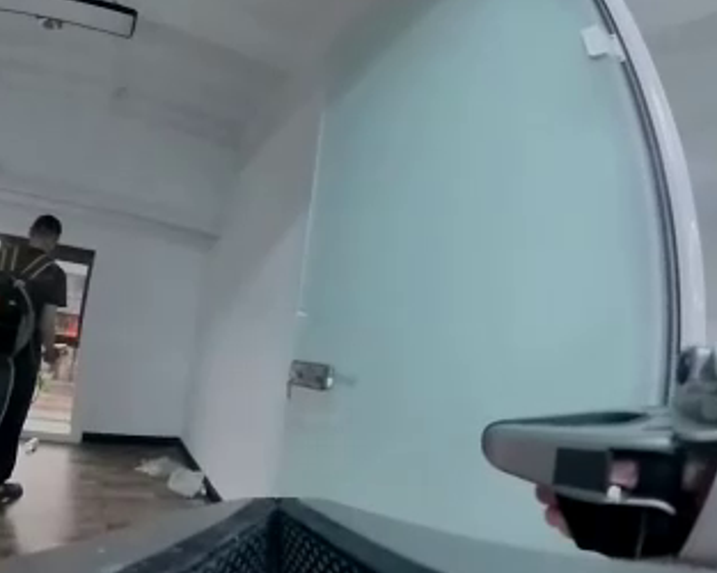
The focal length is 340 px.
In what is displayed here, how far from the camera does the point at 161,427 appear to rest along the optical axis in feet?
9.19

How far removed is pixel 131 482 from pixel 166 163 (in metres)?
2.84

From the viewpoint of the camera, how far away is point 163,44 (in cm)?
220.2

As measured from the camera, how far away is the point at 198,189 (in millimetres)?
3066

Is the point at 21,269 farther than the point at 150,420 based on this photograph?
No

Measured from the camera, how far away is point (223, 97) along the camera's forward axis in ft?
9.32

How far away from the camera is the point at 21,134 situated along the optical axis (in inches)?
80.53

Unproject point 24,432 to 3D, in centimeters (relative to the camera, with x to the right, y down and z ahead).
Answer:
(-290.6, 127.3, 197.2)

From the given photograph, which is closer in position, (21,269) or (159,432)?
(21,269)

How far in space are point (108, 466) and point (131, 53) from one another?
136.11 inches

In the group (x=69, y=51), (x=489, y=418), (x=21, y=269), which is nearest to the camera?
(x=489, y=418)

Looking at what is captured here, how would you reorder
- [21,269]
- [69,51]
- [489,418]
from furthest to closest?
[69,51], [21,269], [489,418]

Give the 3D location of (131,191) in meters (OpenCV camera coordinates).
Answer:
(-2.014, -0.933, 2.677)

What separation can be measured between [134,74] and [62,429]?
11.072ft

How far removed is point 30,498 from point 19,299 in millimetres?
1257

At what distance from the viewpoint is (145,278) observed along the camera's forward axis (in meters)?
2.81

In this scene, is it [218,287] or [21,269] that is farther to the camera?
[218,287]

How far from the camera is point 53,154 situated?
2.24 m

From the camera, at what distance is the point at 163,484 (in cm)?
199.6

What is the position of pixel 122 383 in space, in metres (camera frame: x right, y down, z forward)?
(-2.151, 0.891, 2.610)

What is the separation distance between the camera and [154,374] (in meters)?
2.80

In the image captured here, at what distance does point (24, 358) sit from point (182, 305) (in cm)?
173.7

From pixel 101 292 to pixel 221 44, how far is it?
7.744 feet
